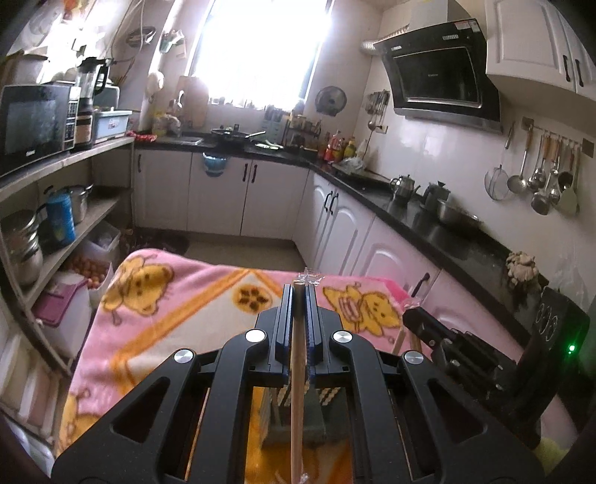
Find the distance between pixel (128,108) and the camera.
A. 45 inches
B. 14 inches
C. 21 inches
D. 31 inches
A. 45 inches
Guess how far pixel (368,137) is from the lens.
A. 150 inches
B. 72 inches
B. 72 inches
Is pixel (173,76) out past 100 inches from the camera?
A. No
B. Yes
A. No
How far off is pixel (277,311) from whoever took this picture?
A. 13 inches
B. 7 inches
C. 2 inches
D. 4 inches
D. 4 inches
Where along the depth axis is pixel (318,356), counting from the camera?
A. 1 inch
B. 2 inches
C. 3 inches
C. 3 inches
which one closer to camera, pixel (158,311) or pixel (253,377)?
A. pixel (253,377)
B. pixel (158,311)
A. pixel (253,377)
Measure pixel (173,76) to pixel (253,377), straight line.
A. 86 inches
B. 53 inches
A. 86 inches
